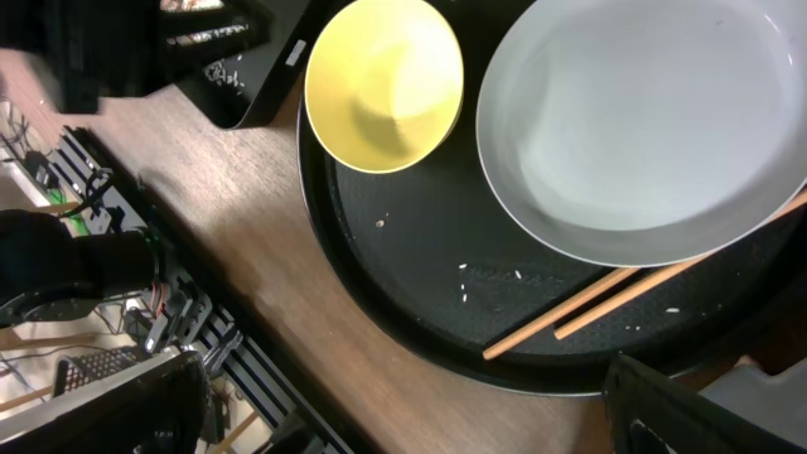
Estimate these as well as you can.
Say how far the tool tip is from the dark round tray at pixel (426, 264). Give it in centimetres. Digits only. 23.6
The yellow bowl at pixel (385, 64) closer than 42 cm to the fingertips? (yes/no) yes
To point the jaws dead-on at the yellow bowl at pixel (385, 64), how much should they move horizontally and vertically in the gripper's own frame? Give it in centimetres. left by 1.4, up by 5.3
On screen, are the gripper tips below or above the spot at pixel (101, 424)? above
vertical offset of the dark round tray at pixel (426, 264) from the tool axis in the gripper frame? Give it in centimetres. down by 9.3
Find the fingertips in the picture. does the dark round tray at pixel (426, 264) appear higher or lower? higher
